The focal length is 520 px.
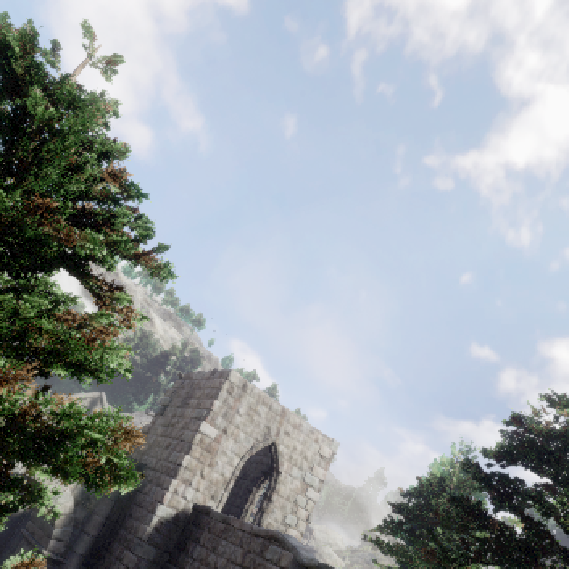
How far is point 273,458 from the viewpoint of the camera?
19.3 m

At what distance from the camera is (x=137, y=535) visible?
16.1m

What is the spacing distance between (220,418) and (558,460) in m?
10.7

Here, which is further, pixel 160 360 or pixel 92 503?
pixel 160 360

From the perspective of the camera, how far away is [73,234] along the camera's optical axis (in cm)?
501

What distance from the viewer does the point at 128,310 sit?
6.71 metres

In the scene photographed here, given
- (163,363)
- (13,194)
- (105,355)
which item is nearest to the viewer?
(105,355)

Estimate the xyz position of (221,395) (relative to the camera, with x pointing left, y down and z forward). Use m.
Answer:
(2.25, 4.08, 18.36)

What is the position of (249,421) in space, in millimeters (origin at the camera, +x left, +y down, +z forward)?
(1302, 5144, 18827)

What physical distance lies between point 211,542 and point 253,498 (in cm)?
772

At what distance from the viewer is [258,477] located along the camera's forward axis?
22929 millimetres

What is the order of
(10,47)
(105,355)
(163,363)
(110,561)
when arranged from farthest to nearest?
(163,363), (110,561), (10,47), (105,355)

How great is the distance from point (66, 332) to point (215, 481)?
13.1 metres

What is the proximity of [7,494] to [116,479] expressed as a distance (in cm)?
271

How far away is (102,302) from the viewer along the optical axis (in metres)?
6.57

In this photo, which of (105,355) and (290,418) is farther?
(290,418)

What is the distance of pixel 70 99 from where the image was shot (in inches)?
220

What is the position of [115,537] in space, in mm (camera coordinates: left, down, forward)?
(5778, 8731, 17311)

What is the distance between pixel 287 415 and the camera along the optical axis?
19.9 meters

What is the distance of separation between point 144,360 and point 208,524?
40117 mm

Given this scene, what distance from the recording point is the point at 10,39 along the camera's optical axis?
5809 mm

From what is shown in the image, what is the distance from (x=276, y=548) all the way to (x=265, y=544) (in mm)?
577

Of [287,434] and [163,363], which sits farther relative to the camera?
[163,363]
